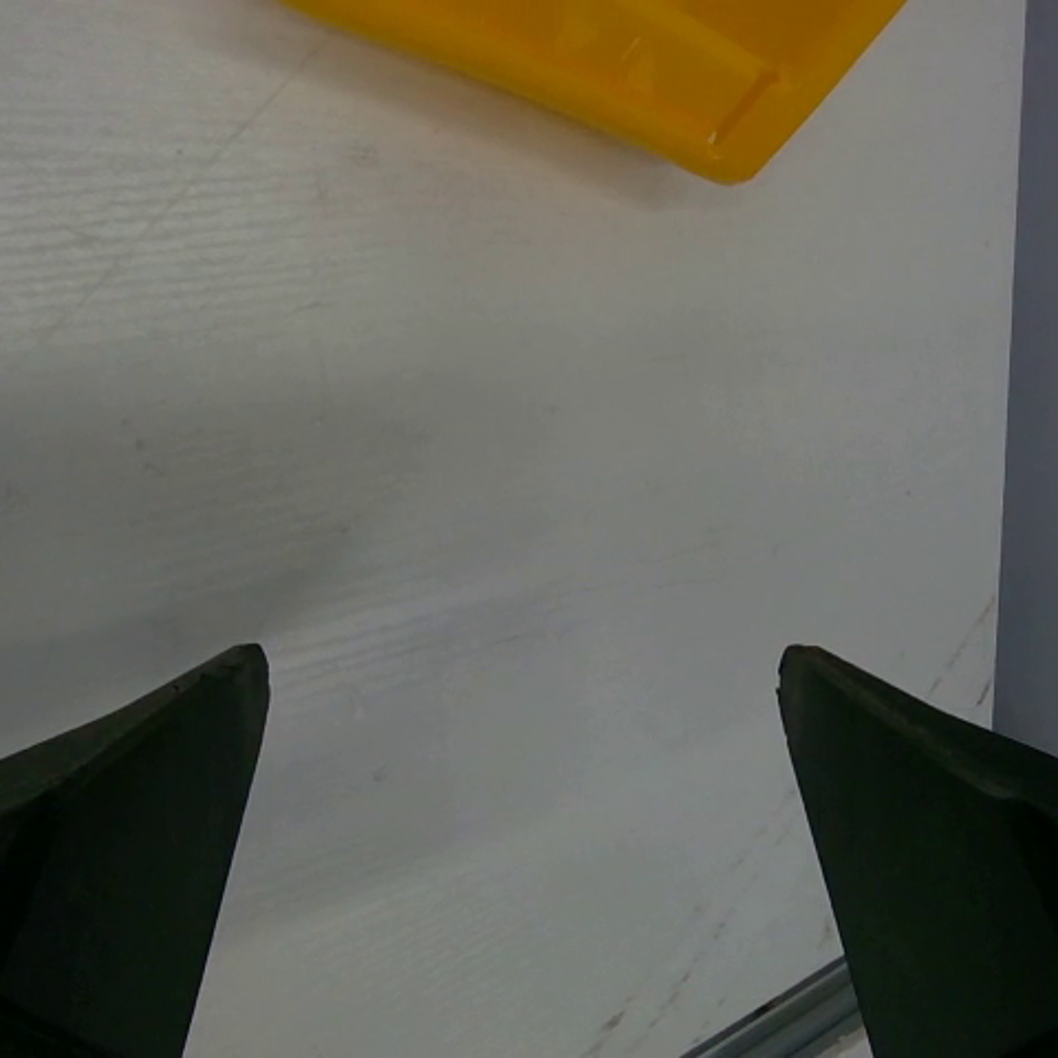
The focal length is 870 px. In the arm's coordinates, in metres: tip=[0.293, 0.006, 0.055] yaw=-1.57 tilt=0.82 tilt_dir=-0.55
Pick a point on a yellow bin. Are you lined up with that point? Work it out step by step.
Yellow bin: pixel (706, 82)
Spot straight below the gripper: (396, 568)
Offset right in the image ~ 0.067 m
Offset up in the image ~ 0.111 m
Image right, in the arm's axes = (cos(yaw), sin(yaw)) = (cos(-1.57), sin(-1.57)) = (0.001, -1.000)
Image up, in the arm's axes = (-sin(yaw), cos(yaw)) = (1.000, 0.001)
Move = offset right * image right + offset up * image up = 0.067 * (0.001, -1.000) + 0.111 * (1.000, 0.001) = (0.111, -0.067) m
Goal = tip + move = (0.293, 0.006) + (0.111, -0.067) = (0.404, -0.061) m
Distance to move = sqrt(0.111**2 + (-0.067)**2) = 0.130 m
Lined up (within 0.02 m)? 0.130 >= 0.02, so no
